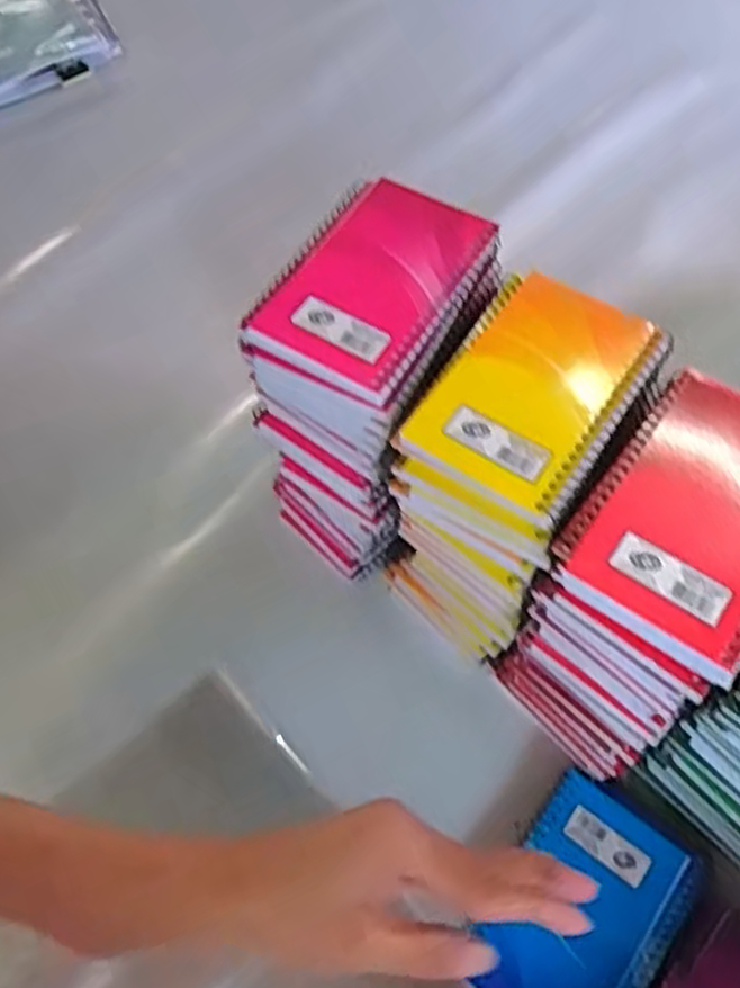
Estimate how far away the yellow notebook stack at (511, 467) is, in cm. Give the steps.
Opposite edges: (591, 295), (417, 609)
Real size ≈ 22.1 cm
Size in pixels = √((591 − 417)² + (609 − 295)²) = 359 px
Focal length ≈ 830 px
Depth = focal length × real size ÷ size in pixels = 830 × 22.1 ÷ 359 = 51.1 cm
